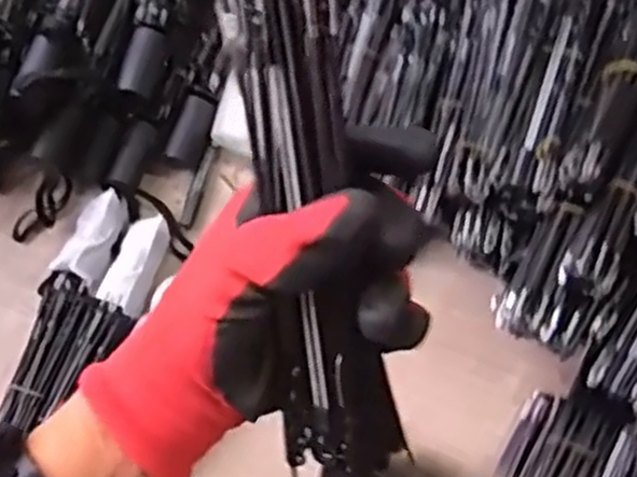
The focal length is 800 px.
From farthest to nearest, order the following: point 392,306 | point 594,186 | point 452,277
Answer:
point 452,277 → point 594,186 → point 392,306

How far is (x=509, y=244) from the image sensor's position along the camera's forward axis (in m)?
0.706

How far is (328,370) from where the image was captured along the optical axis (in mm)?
309

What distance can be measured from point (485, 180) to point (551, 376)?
0.185 m

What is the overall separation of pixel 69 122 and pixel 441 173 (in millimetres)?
316

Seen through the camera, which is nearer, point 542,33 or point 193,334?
point 193,334

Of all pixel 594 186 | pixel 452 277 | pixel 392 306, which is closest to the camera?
pixel 392 306

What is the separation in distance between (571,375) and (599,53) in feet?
0.910

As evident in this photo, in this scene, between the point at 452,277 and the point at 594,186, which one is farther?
the point at 452,277

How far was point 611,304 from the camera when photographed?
650mm

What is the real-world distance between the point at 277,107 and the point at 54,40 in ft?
1.422

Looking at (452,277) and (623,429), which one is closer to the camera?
(623,429)

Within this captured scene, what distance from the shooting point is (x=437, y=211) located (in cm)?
69.7

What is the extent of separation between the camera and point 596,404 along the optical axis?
0.667 m

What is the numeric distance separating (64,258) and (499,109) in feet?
1.274

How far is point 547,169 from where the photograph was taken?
668mm

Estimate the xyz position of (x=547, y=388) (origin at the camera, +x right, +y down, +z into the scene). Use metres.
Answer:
(0.199, 0.132, 0.708)

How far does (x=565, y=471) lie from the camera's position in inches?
25.27

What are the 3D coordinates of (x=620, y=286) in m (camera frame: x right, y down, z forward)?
(0.237, 0.039, 0.651)

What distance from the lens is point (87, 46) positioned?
69.4 cm

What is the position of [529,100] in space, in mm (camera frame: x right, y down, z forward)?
(174, -113, 692)

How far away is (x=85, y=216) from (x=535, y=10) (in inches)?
16.49

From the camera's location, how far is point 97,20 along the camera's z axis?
0.709m
